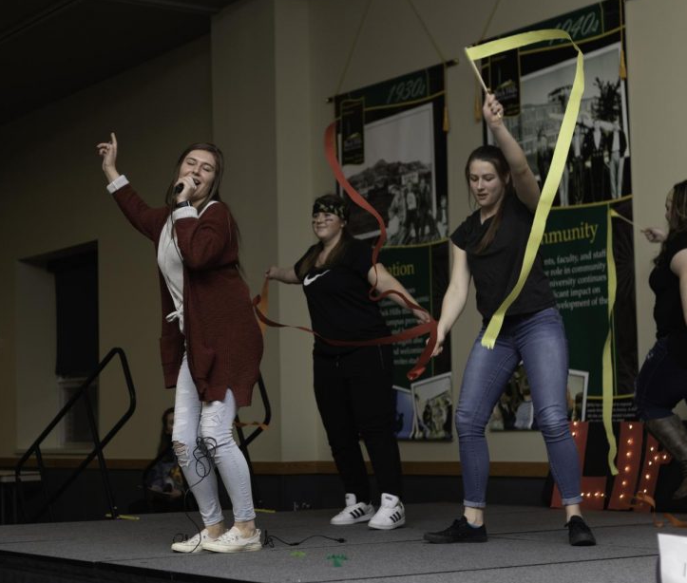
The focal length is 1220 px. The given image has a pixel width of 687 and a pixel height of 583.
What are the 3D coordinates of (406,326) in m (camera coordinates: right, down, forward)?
(0.38, 0.21, 7.38)

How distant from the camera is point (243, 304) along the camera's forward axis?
4077 mm

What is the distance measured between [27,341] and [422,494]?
5.56m

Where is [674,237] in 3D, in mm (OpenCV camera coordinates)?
(1363, -222, 4983)

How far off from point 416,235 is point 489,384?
311cm

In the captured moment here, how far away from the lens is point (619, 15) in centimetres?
608

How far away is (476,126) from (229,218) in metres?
3.12

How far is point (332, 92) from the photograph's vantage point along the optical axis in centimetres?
797

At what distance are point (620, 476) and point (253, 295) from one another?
10.1 feet

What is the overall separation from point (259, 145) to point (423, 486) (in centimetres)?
254

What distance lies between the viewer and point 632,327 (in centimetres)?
595

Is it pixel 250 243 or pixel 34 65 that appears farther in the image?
pixel 34 65

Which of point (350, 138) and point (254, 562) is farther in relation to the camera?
point (350, 138)

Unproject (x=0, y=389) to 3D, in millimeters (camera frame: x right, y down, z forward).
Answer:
(-3291, 945, 11757)

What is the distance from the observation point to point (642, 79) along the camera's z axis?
5975mm

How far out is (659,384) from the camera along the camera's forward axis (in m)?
5.11

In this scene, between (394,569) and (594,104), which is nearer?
(394,569)

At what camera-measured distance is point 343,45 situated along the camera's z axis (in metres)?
7.90

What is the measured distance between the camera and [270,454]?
786 cm

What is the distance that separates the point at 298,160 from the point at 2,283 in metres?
4.96

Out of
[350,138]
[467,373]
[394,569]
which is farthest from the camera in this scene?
[350,138]

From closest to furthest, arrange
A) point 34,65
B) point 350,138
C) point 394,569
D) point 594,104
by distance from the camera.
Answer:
point 394,569
point 594,104
point 350,138
point 34,65

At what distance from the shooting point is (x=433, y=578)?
3315 mm
